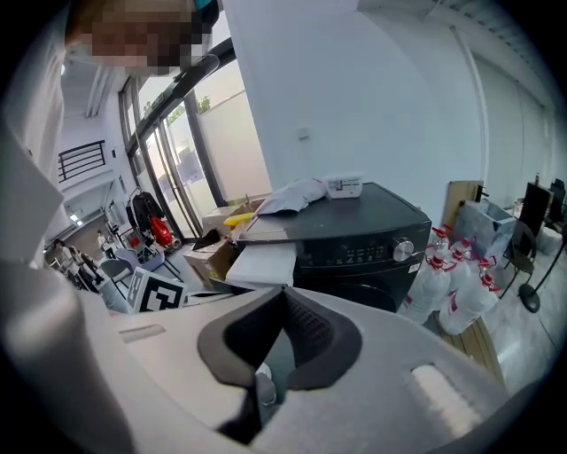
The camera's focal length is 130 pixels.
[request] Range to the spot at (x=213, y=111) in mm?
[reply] 1237 mm
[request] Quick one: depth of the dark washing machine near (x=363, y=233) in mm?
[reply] 296 mm
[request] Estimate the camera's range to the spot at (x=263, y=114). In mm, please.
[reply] 909 mm
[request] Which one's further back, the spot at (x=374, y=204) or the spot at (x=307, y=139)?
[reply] the spot at (x=307, y=139)
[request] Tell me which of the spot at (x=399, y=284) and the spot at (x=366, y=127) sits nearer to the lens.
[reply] the spot at (x=399, y=284)
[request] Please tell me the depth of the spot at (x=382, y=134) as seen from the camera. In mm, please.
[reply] 749 mm
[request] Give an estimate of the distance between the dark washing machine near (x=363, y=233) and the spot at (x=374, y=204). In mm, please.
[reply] 192 mm
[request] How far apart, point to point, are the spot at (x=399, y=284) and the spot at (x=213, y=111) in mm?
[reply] 2181 mm
